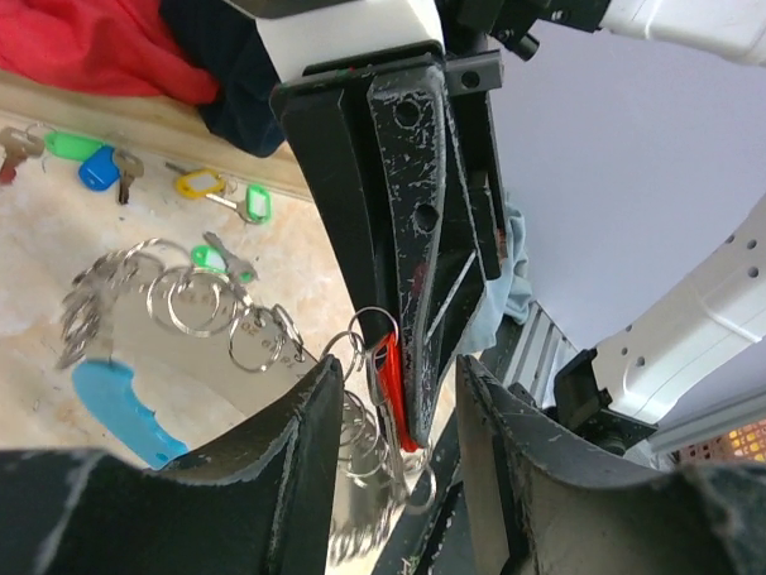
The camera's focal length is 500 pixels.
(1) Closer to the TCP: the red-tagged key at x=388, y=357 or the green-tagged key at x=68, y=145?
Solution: red-tagged key
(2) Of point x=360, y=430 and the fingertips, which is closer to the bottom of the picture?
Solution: point x=360, y=430
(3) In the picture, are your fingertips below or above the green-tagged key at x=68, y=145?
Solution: below
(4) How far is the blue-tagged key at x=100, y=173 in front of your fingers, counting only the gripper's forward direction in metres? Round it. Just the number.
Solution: 0.22
